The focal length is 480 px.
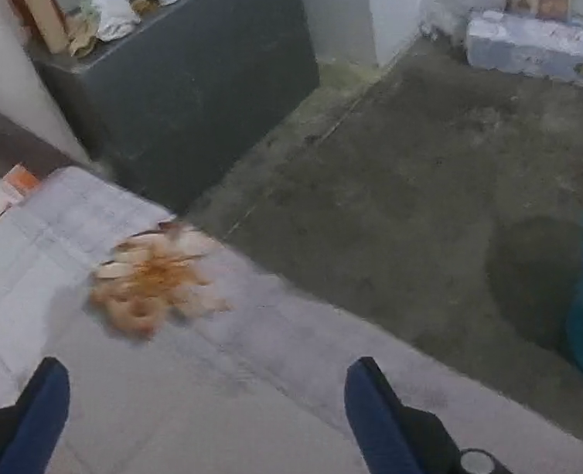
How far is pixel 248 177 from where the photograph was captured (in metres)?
1.049

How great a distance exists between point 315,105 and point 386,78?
0.214 meters

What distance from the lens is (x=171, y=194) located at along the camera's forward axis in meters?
0.957

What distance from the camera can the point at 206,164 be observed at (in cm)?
99.7

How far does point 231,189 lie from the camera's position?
103.3 cm

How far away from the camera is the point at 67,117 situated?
842 mm

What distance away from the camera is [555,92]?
3.512 feet

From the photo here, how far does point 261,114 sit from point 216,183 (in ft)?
0.630

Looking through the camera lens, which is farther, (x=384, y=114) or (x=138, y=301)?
(x=384, y=114)

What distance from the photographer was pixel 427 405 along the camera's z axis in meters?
0.207

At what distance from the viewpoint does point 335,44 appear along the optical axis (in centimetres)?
121.3

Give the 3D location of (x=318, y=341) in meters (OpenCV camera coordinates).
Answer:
(0.015, 0.053, 0.241)

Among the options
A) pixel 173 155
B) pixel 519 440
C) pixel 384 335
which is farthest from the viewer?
pixel 173 155

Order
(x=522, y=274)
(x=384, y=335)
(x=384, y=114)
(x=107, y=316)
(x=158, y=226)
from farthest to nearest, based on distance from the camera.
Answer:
(x=384, y=114) → (x=522, y=274) → (x=158, y=226) → (x=107, y=316) → (x=384, y=335)

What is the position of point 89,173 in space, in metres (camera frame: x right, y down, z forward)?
(-0.170, -0.055, 0.377)

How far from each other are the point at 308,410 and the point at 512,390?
0.580 m

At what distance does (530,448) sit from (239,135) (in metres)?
0.942

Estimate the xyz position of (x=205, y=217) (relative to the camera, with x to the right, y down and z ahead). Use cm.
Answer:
(-18.0, -4.1, 99.3)

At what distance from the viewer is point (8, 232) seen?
13.87 inches

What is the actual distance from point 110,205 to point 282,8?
0.802 metres

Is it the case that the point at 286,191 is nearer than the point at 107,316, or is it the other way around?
the point at 107,316

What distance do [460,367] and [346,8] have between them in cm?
88.1

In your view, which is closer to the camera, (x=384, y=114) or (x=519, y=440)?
(x=519, y=440)
